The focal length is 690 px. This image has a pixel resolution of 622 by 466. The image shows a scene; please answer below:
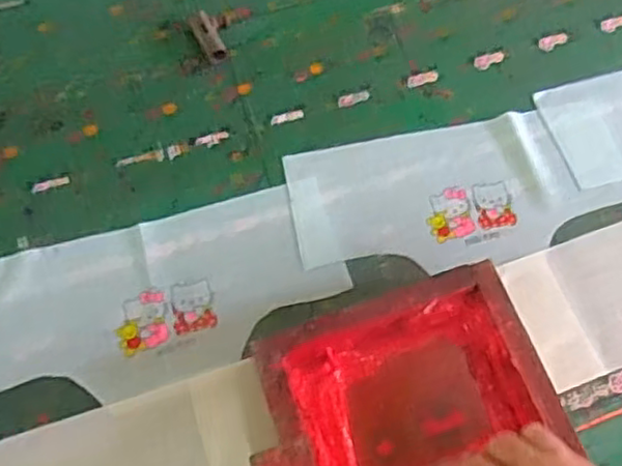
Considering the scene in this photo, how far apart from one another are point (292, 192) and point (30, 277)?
244 mm

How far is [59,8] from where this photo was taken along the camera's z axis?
81.5 centimetres

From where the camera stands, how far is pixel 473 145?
26.53 inches

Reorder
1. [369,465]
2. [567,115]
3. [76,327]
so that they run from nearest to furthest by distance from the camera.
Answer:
[369,465] → [76,327] → [567,115]

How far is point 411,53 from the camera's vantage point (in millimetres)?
741

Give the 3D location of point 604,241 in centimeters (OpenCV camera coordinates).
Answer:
(26.9, 0.8, 60.4)

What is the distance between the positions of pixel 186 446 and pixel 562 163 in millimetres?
429

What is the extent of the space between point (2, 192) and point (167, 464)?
316 mm

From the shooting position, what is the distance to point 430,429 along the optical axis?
0.551 meters

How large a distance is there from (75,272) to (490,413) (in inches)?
15.14

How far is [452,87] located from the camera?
0.713 m

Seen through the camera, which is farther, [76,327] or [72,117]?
[72,117]

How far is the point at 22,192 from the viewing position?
0.695 meters

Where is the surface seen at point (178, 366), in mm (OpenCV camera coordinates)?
(-107, 111, 592)

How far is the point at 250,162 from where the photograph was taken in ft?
2.249

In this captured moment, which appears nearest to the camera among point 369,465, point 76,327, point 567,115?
point 369,465

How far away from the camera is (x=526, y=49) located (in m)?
0.730

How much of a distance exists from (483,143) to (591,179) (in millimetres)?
111

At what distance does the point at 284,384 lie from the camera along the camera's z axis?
0.537 meters

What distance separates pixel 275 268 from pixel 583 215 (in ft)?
0.962

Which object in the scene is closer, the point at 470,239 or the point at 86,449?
the point at 86,449

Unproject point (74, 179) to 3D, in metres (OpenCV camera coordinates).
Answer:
(-0.223, -0.051, 0.695)

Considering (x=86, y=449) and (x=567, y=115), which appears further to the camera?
(x=567, y=115)
